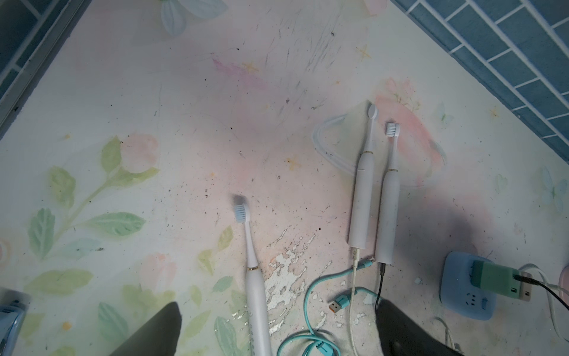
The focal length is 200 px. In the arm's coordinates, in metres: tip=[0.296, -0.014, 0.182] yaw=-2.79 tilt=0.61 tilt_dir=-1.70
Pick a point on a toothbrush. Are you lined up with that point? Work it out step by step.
Toothbrush: pixel (390, 189)
Where the gripper would land if lowered vertically: (237, 241)
Offset right in the picture ≈ 0.231 m
Offset up in the picture ≈ 0.067 m
Picture right, in the arm's axes = (cos(yaw), sin(yaw)) = (cos(-2.79), sin(-2.79)) = (-0.939, -0.344)
Picture up, in the arm's axes = (-sin(yaw), cos(yaw)) = (0.344, -0.939)
Move = offset right * picture right + offset up * picture up = 0.231 * (-0.939, -0.344) + 0.067 * (0.344, -0.939) = (-0.194, -0.142) m
Target = tip + move = (0.296, -0.014) + (-0.194, -0.142) = (0.102, -0.156) m
Distance to move = sqrt((-0.194)^2 + (-0.142)^2) = 0.240 m
Lined up (within 0.02 m)? 0.240 >= 0.02, so no
